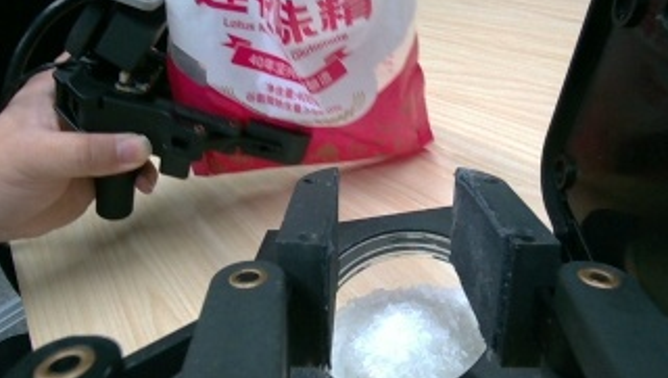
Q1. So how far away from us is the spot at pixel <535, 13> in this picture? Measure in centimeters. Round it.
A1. 43 centimeters

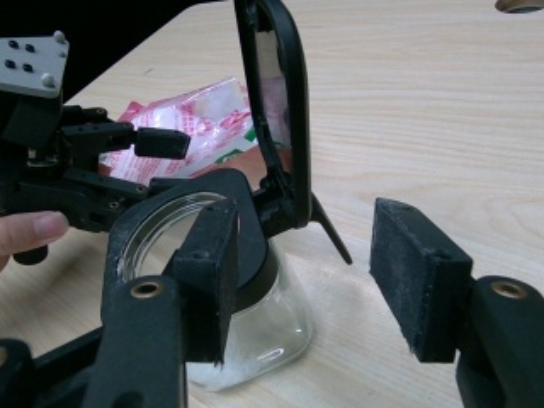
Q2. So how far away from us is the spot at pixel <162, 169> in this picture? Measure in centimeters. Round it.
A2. 30 centimeters

